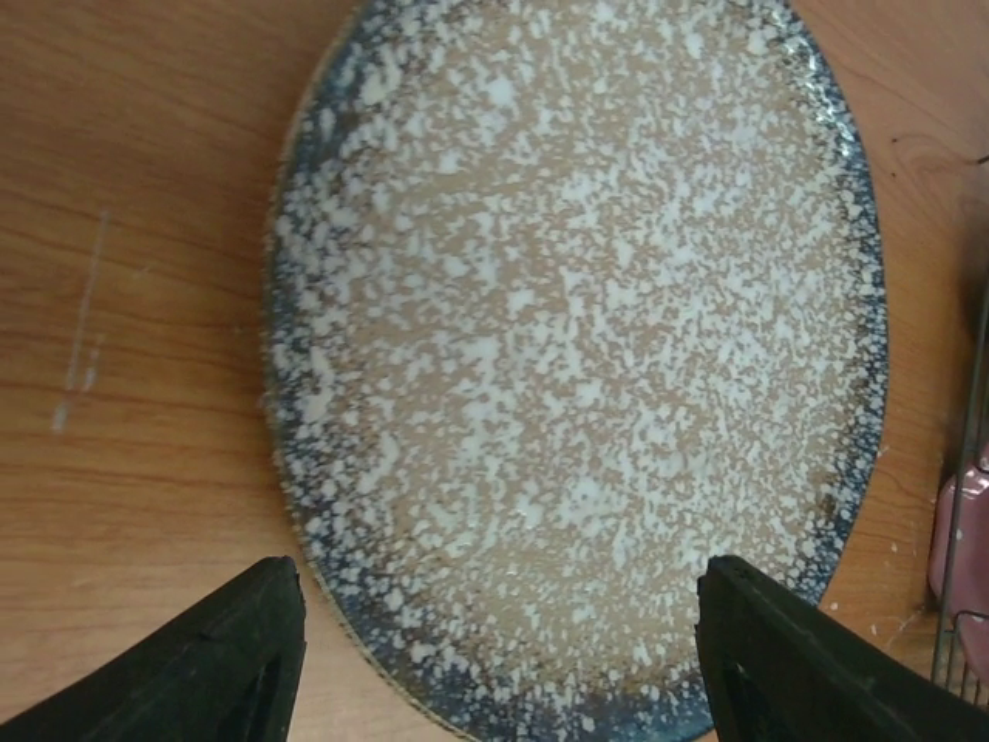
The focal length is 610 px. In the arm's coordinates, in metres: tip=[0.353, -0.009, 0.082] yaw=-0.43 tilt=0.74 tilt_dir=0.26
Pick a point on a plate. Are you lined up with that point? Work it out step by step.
Plate: pixel (575, 343)
Going straight down, the gripper lands at: (357, 524)
Offset right in the picture ≈ 0.073 m
Offset up in the picture ≈ 0.045 m
Picture right, in the arm's axes = (cos(yaw), sin(yaw)) = (cos(-0.43), sin(-0.43)) = (0.909, -0.417)
Picture up, in the arm's axes = (-sin(yaw), cos(yaw)) = (0.417, 0.909)
Move = offset right × picture right + offset up × picture up = 0.073 × (0.909, -0.417) + 0.045 × (0.417, 0.909) = (0.085, 0.010) m
New position = tip + move = (0.353, -0.009) + (0.085, 0.010) = (0.438, 0.001) m
Distance to move = √(0.085² + 0.010²) = 0.086 m
Lined up (within 0.02 m)? 0.086 ≥ 0.02, so no
